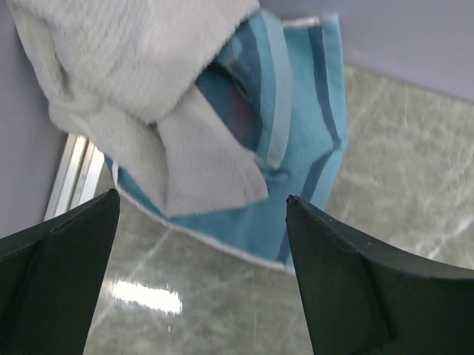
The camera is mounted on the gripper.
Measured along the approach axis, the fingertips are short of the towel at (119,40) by 9.1cm.
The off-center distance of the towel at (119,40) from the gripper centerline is 5.1cm left.
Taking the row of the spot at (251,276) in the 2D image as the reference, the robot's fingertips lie above it.
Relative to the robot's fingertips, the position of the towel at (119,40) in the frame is higher.
